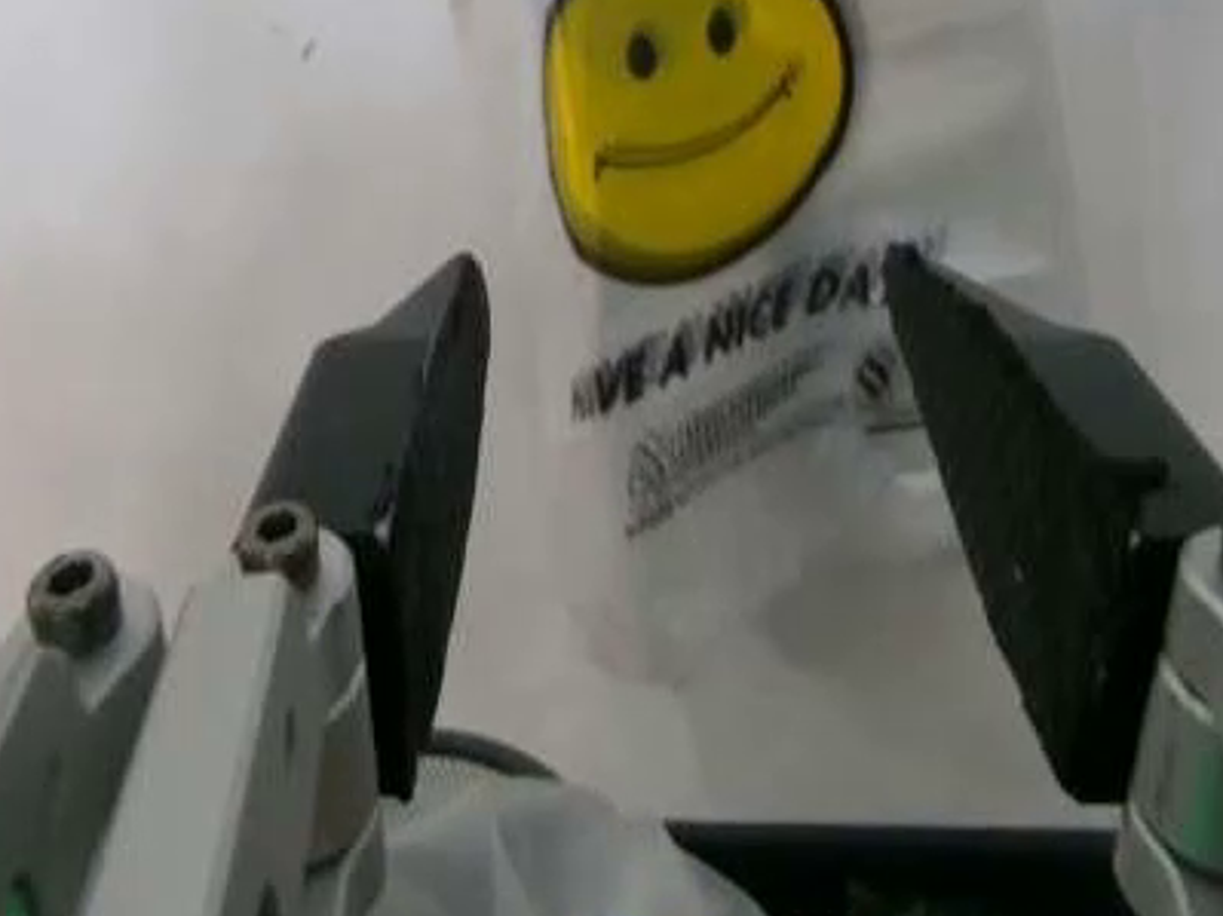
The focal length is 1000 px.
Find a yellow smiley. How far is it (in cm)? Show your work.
Position in the image: (700, 62)
Edge pixels: (547, 101), (847, 101)
Size in pixels = 847 − 547 = 300 px
Actual size ≈ 13.8 cm
Depth = focal length × actual size ÷ size in pixels = 1000 × 13.8 ÷ 300 = 46.0 cm
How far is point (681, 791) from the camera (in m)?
0.608
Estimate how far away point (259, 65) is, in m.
0.588
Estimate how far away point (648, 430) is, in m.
0.426
